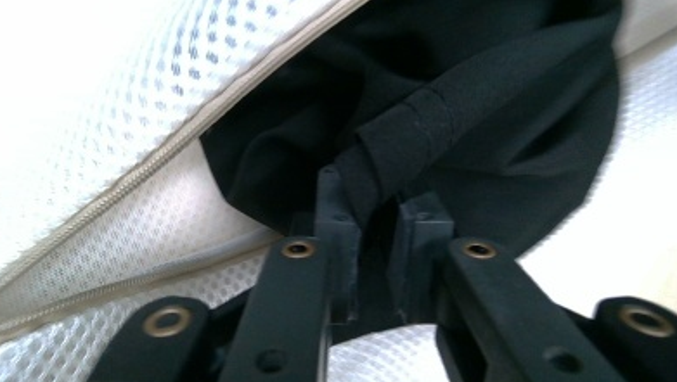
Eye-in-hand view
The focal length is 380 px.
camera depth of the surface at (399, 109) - 91 mm.
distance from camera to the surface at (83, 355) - 123 mm.
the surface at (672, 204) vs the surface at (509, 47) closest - The surface at (509, 47).
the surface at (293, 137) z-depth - 105 mm.
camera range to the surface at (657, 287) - 170 mm.
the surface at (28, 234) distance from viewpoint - 131 mm.
